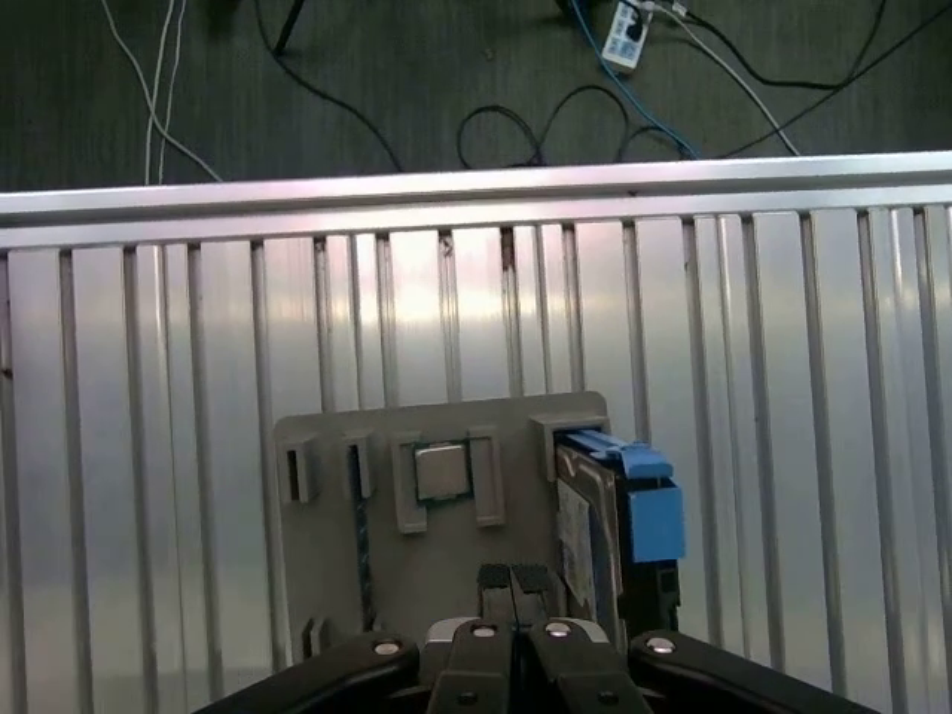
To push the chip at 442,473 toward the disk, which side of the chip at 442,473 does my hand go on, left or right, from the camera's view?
left

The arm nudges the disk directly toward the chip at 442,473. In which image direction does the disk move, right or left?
left

